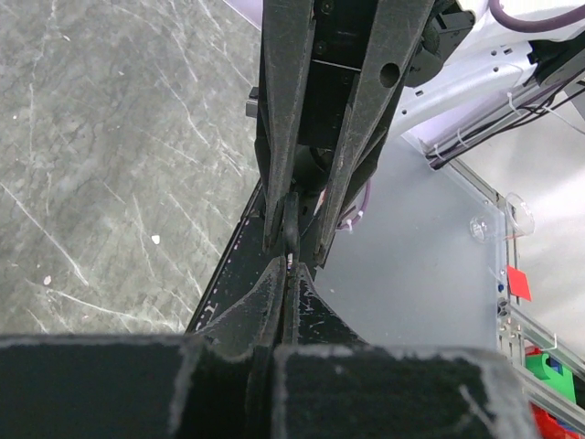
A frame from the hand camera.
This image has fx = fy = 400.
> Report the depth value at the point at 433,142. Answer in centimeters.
About 79.1 centimeters.
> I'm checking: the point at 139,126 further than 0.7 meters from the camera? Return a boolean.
False
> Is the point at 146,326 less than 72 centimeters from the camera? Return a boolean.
True
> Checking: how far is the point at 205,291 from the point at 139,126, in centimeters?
About 21.0 centimeters.
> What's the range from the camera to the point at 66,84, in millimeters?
About 445 millimeters.
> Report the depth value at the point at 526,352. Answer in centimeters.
About 72.9 centimeters.
